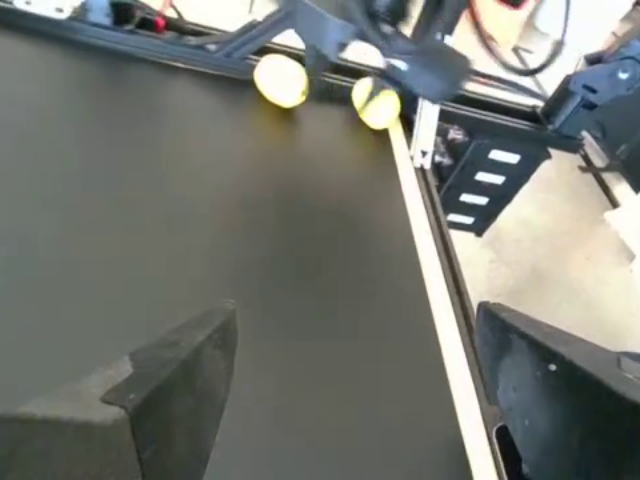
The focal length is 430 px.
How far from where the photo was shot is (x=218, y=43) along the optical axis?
0.489 meters

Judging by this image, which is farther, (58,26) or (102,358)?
(58,26)

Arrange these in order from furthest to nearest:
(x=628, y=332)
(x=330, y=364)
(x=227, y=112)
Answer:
1. (x=628, y=332)
2. (x=227, y=112)
3. (x=330, y=364)

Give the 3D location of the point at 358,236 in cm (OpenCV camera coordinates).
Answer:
(3.4, -0.3, 39.0)

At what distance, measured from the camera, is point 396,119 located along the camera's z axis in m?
0.540

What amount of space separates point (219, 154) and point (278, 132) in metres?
0.076

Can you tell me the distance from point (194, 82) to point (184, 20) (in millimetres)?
99

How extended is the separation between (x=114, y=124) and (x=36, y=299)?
0.627ft

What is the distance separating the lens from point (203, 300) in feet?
1.006

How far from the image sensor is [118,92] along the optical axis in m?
0.430

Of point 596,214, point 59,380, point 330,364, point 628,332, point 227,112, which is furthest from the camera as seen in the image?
point 596,214

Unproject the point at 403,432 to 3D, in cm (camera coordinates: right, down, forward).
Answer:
(5.5, 12.7, 28.3)

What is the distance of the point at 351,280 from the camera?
35.5 cm

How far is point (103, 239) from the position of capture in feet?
1.042

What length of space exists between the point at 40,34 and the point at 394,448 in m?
0.528

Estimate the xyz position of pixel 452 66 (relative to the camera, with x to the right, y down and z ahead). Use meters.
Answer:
(0.096, -0.126, 0.313)

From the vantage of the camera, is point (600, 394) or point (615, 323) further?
point (615, 323)

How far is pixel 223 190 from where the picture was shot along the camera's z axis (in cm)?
38.3

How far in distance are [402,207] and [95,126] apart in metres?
0.298

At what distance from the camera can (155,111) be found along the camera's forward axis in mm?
427

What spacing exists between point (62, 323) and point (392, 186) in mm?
320

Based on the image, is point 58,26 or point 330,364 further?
point 58,26

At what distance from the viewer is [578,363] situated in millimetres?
71
